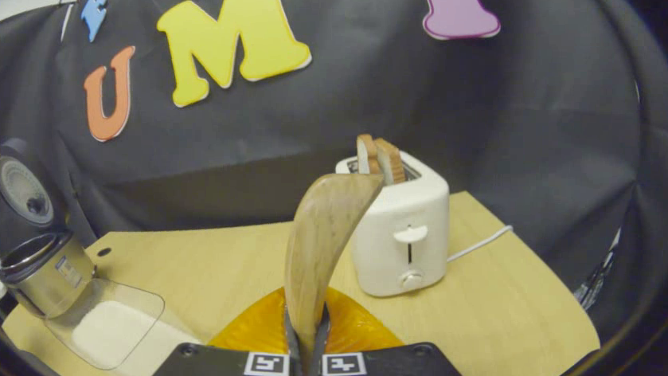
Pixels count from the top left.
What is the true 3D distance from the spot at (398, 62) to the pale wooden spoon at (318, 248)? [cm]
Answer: Approx. 44.8 centimeters
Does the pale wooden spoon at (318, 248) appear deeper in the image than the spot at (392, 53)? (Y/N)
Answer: N
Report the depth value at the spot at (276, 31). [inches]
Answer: Approx. 16.8 inches
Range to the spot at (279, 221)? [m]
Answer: Approx. 0.616 meters
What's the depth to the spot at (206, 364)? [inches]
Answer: Approx. 2.2 inches
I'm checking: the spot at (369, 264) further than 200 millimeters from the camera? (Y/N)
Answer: Y
